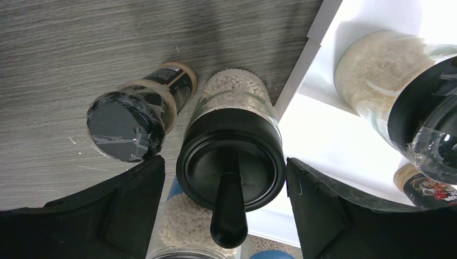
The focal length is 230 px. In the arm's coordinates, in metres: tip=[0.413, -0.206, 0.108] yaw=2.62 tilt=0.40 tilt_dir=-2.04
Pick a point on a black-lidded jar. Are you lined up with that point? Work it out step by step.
Black-lidded jar: pixel (132, 114)
Going straight down, the gripper lands at: (224, 158)
Offset right in the picture ~ -0.046 m
Offset up in the picture ~ 0.037 m
Picture right, in the arm's axes = (cos(yaw), sin(yaw)) = (cos(2.62), sin(2.62)) = (-0.867, 0.498)
Picture up, in the arm's axes = (-sin(yaw), cos(yaw)) = (-0.498, -0.867)
Move = offset right * picture right + offset up * picture up = -0.046 * (-0.867, 0.498) + 0.037 * (-0.498, -0.867) = (0.021, -0.055) m
Target = tip + move = (0.413, -0.206) + (0.021, -0.055) = (0.434, -0.261) m
Length of the move = sqrt(0.021**2 + (-0.055)**2) = 0.059 m
Lined up (within 0.02 m)? 0.059 >= 0.02, so no
